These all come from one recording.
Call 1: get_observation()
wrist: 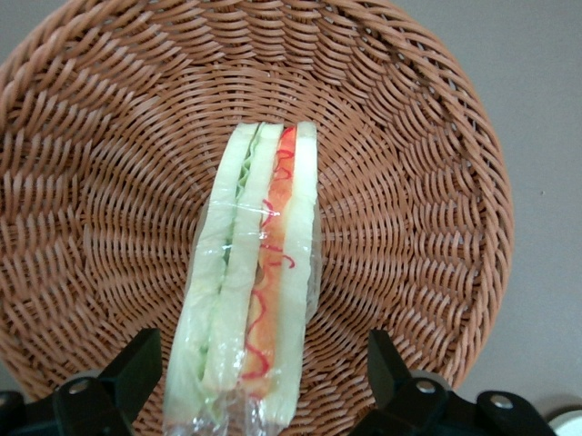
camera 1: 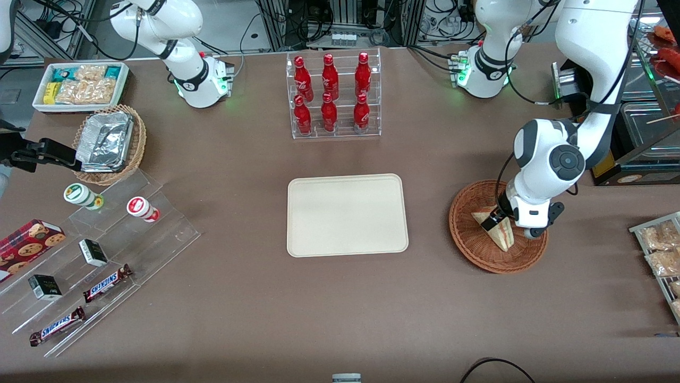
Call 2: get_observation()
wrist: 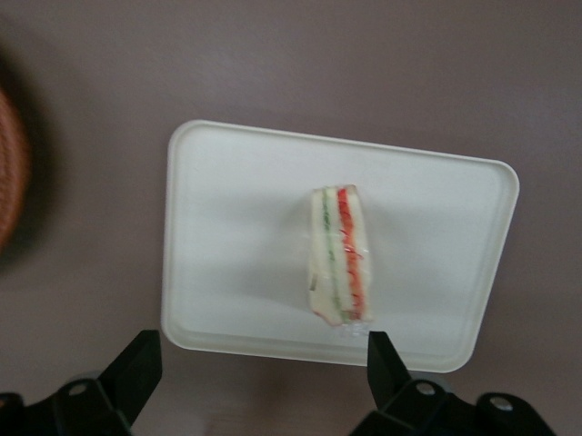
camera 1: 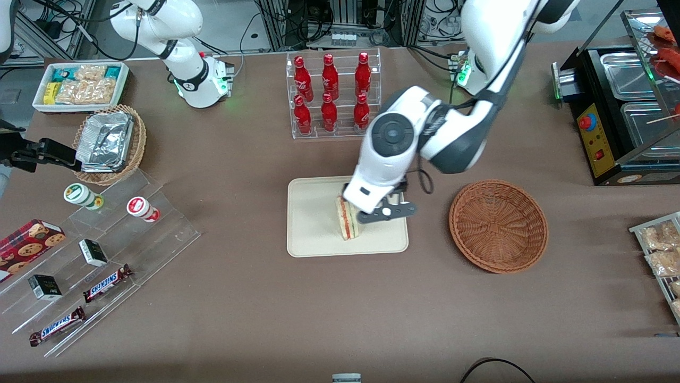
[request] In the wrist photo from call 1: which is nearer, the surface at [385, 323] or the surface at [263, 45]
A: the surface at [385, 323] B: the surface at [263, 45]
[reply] B
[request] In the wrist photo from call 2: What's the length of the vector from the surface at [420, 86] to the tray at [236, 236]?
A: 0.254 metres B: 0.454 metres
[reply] A
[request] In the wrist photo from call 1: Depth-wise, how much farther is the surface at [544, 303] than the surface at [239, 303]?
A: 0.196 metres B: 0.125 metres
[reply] B
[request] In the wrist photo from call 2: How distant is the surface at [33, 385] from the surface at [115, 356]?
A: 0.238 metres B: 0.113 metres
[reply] B
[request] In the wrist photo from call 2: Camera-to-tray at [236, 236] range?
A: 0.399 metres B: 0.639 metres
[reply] A
